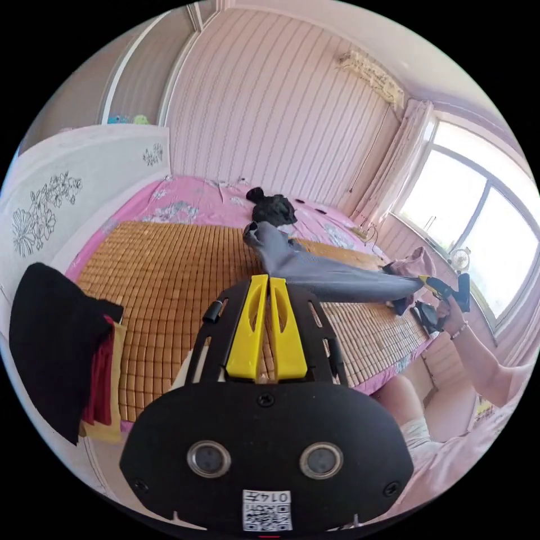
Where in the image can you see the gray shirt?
(326, 275)

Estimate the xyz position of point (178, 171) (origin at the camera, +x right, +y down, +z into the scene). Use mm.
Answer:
(-954, -1043, 1230)

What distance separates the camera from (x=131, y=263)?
42.1cm

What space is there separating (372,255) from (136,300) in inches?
57.45

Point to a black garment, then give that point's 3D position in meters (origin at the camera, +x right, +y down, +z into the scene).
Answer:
(273,208), at (0.005, -0.429, 0.969)

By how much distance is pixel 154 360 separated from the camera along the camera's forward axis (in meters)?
0.266

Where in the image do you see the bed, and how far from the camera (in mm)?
(185, 199), 889 mm

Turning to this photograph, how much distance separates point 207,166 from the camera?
4.234 ft

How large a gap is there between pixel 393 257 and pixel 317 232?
123.7 cm

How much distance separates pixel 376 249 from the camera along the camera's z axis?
1.275 meters

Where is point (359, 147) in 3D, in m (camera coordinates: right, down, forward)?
(1.039, -1.521, 1.349)

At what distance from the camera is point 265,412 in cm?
4.1

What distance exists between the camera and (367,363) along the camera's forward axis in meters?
0.418

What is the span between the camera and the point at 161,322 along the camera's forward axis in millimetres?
334

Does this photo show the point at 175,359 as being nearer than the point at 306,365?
No

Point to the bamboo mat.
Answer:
(169,270)

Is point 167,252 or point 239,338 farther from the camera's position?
point 167,252

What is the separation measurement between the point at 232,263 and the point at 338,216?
4.947ft

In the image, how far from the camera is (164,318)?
0.345 meters

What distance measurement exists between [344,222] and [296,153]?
898mm

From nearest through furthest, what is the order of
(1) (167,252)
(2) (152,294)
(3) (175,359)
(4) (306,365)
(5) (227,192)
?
(4) (306,365) < (3) (175,359) < (2) (152,294) < (1) (167,252) < (5) (227,192)
